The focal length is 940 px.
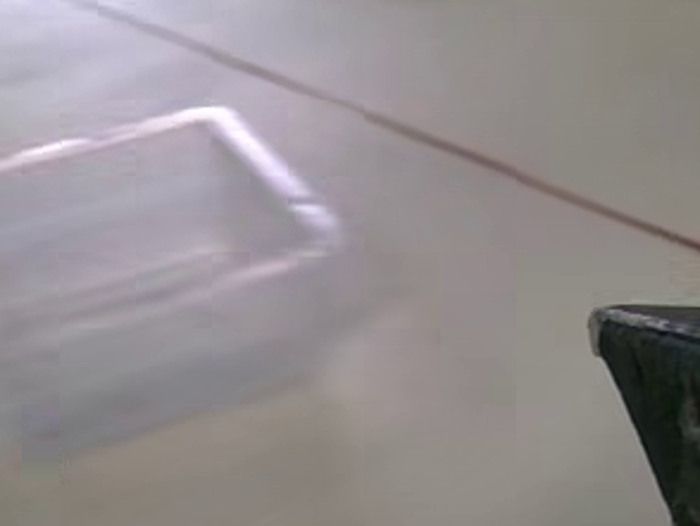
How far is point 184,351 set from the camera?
219 mm

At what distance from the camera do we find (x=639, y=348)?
3.80 inches

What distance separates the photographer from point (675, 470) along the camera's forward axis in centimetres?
8.9

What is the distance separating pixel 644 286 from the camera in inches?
9.98

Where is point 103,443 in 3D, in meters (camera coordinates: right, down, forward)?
(-0.053, 0.039, 0.196)

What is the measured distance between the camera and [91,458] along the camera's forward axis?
192 millimetres

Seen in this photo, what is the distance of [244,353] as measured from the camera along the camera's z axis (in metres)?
0.22

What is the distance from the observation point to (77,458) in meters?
0.19

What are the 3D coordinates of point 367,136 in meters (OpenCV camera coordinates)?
(0.005, -0.042, 0.331)

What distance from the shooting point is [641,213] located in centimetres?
28.5

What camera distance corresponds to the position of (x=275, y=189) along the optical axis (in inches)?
10.57
